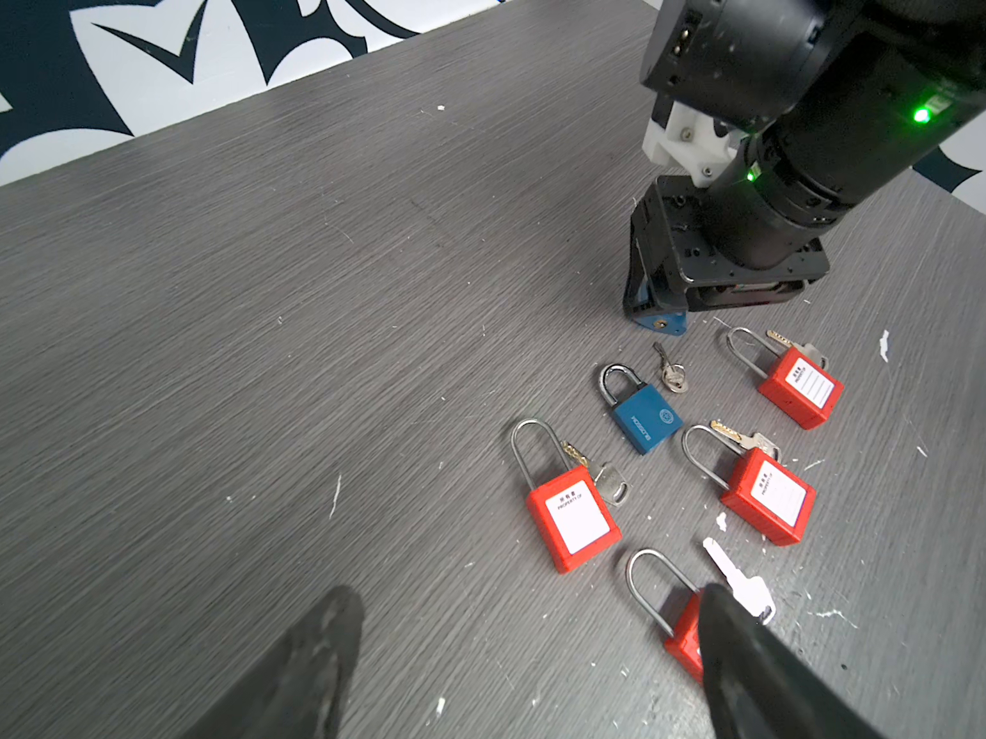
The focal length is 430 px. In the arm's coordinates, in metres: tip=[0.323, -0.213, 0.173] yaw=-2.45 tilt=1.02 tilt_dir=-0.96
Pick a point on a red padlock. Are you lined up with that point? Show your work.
Red padlock: pixel (578, 529)
Where the gripper would land if lowered straight down: (483, 634)
Offset right in the image ≈ 0.052 m
Offset up in the image ≈ 0.048 m
Image right, in the arm's axes = (cos(yaw), sin(yaw)) = (cos(-2.45), sin(-2.45)) = (-0.770, -0.638)
Image up, in the arm's axes = (-sin(yaw), cos(yaw)) = (0.638, -0.770)
Move = offset right * image right + offset up * image up = 0.052 * (-0.770, -0.638) + 0.048 * (0.638, -0.770) = (-0.009, -0.070) m
New position = tip + move = (0.323, -0.213) + (-0.009, -0.070) = (0.314, -0.283) m
Length of the move = sqrt((-0.009)^2 + (-0.070)^2) = 0.071 m
Lined up (within 0.02 m)? 0.071 >= 0.02, so no
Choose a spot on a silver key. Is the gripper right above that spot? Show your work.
Silver key: pixel (809, 350)
Where the gripper would land if lowered straight down: (483, 634)
Offset right in the image ≈ 0.263 m
Offset up in the image ≈ 0.190 m
Image right, in the arm's axes = (cos(yaw), sin(yaw)) = (cos(-2.45), sin(-2.45)) = (-0.770, -0.638)
Image up, in the arm's axes = (-sin(yaw), cos(yaw)) = (0.638, -0.770)
Move = offset right * image right + offset up * image up = 0.263 * (-0.770, -0.638) + 0.190 * (0.638, -0.770) = (-0.081, -0.314) m
New position = tip + move = (0.323, -0.213) + (-0.081, -0.314) = (0.242, -0.527) m
Length of the move = sqrt((-0.081)^2 + (-0.314)^2) = 0.324 m
Lined up (within 0.02 m)? 0.324 >= 0.02, so no
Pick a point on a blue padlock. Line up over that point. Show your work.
Blue padlock: pixel (646, 417)
Where the gripper would land if lowered straight down: (483, 634)
Offset right in the image ≈ 0.105 m
Offset up in the image ≈ 0.119 m
Image right, in the arm's axes = (cos(yaw), sin(yaw)) = (cos(-2.45), sin(-2.45)) = (-0.770, -0.638)
Image up, in the arm's axes = (-sin(yaw), cos(yaw)) = (0.638, -0.770)
Move = offset right * image right + offset up * image up = 0.105 * (-0.770, -0.638) + 0.119 * (0.638, -0.770) = (-0.005, -0.159) m
New position = tip + move = (0.323, -0.213) + (-0.005, -0.159) = (0.318, -0.372) m
Length of the move = sqrt((-0.005)^2 + (-0.159)^2) = 0.159 m
Already lined up (within 0.02 m)? 0.159 >= 0.02, so no
